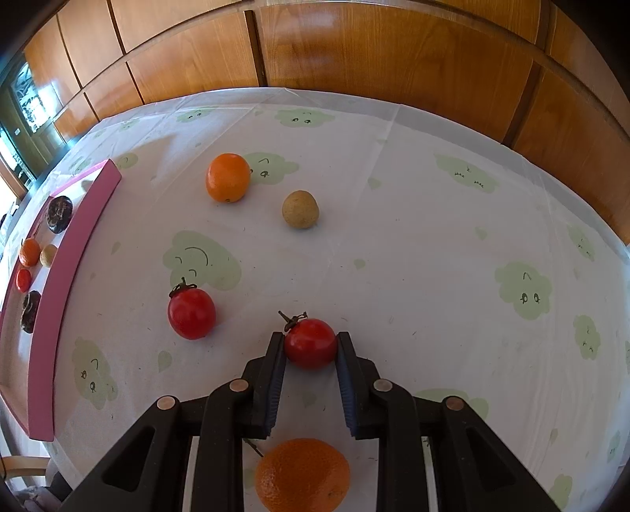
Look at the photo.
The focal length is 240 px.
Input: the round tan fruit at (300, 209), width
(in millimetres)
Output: approximately 24 millimetres
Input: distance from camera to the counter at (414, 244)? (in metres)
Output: approximately 0.149 metres
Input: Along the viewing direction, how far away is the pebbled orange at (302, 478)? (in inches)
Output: approximately 2.6 inches
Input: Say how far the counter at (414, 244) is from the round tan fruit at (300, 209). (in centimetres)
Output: approximately 7.8 centimetres
